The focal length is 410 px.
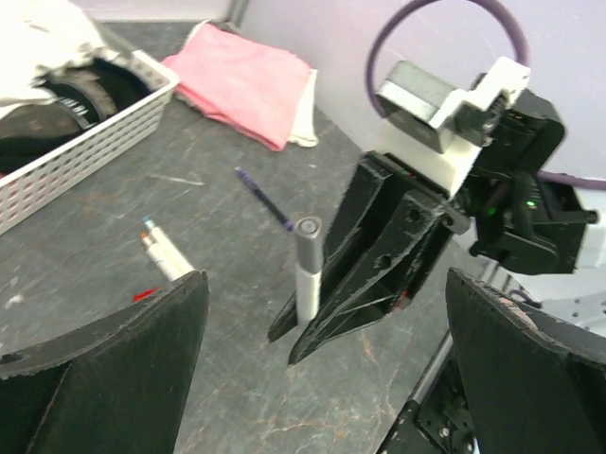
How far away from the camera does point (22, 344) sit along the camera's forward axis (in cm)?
34.4

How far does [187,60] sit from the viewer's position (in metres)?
0.641

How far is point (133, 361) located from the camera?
9.4 centimetres

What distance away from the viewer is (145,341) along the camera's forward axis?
3.93 inches

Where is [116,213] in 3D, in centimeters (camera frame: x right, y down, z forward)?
(-20.1, -1.5, 45.7)

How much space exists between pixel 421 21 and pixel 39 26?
0.535 meters

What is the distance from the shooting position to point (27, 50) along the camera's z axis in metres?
0.415

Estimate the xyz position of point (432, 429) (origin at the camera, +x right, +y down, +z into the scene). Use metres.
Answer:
(0.147, 0.231, 0.453)

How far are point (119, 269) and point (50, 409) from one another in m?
0.380

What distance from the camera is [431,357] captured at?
20.90 inches

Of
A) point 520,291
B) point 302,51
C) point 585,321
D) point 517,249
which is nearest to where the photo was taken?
point 517,249

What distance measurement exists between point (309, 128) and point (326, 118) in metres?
0.104

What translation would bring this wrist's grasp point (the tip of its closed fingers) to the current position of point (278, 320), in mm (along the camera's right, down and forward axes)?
(-23, 38, 101)

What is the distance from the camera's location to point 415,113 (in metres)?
0.202

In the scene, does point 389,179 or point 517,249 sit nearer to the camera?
point 389,179

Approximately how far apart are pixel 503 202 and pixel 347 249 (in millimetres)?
138

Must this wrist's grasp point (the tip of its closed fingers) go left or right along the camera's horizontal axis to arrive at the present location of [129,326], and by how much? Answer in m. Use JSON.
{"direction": "left", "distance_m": 0.048}

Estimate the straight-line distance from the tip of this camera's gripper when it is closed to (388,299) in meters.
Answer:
0.135

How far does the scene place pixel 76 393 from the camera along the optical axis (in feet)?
0.242

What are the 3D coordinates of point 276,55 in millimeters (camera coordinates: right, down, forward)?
(-47, -308, 737)

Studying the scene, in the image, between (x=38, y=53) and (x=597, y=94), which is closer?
(x=38, y=53)

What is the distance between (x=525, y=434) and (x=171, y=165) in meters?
0.513

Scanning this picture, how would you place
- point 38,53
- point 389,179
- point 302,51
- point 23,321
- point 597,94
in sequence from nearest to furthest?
1. point 389,179
2. point 23,321
3. point 38,53
4. point 597,94
5. point 302,51

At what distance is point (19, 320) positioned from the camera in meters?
0.354

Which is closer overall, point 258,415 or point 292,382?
point 258,415

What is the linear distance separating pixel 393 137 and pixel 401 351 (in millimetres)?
348

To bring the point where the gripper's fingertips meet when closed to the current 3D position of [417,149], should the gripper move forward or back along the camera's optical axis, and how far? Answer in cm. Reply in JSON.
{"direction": "forward", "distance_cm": 9.1}
